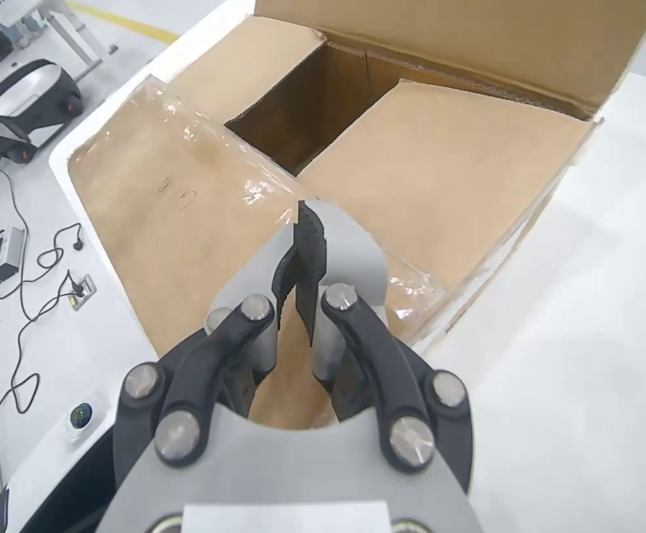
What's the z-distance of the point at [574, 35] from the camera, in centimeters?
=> Maybe 13.1 centimeters.
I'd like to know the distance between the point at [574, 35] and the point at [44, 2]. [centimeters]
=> That's roughly 251.7 centimeters.
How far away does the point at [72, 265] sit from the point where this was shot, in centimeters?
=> Looks like 127.7 centimeters.
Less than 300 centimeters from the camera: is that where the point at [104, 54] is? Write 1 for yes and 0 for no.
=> 1
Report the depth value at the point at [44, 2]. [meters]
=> Close to 1.375 meters.
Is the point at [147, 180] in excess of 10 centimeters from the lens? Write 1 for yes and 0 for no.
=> 1
